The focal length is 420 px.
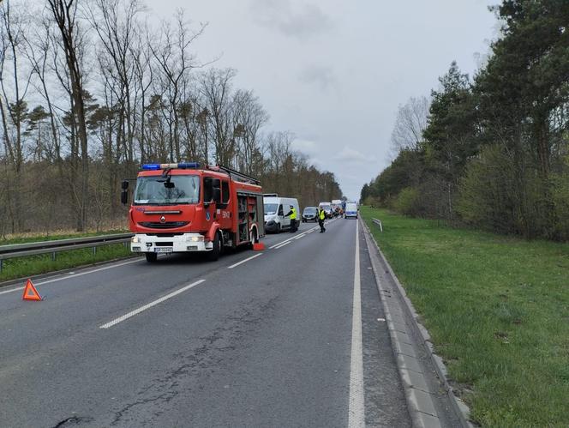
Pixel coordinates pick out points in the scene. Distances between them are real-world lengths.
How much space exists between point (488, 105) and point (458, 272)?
51.3 feet

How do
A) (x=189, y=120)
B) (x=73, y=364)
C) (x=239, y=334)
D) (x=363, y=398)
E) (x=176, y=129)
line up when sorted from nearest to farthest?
(x=363, y=398) → (x=73, y=364) → (x=239, y=334) → (x=176, y=129) → (x=189, y=120)

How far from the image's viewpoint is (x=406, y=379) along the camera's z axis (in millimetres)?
4188

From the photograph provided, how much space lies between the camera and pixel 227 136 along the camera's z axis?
46.7 m

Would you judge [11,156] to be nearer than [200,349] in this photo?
No

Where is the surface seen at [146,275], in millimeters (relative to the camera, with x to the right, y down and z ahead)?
(-3500, 1570, 10758)

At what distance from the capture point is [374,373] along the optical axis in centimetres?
444

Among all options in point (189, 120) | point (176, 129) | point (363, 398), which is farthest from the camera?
point (189, 120)

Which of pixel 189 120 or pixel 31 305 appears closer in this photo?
pixel 31 305

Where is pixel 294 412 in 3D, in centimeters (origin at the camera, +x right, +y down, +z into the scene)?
(8, 167, 355)

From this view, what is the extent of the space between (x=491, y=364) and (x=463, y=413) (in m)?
1.15

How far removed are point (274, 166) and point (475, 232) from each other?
44851mm

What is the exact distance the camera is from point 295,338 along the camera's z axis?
18.5ft

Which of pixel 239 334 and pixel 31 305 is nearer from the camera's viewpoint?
pixel 239 334

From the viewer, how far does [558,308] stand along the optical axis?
700 centimetres

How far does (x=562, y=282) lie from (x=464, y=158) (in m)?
23.7

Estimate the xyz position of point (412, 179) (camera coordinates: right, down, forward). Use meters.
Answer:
(16.57, -4.43, 54.69)

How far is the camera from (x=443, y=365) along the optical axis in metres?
4.37

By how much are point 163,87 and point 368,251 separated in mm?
23392

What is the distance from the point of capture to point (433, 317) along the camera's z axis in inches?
242

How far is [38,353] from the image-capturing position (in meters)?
5.00

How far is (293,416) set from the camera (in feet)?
11.5

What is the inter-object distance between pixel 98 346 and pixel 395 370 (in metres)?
3.55
